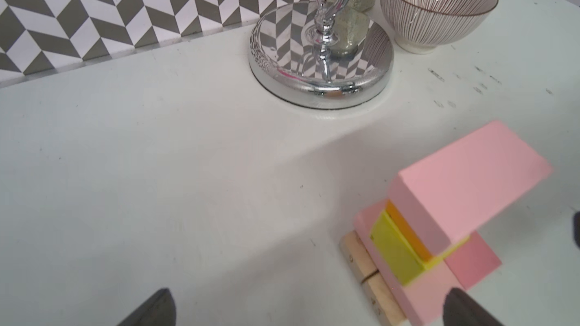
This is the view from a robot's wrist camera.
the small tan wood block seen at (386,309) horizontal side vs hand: Right
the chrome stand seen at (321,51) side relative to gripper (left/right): Right
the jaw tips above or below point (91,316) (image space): Above
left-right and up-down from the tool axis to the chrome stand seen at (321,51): 0.8 inches to the right; 1.8 inches up
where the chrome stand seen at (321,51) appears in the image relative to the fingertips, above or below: Above
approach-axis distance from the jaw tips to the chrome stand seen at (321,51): 8.9 inches
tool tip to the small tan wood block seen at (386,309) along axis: 1.3 inches
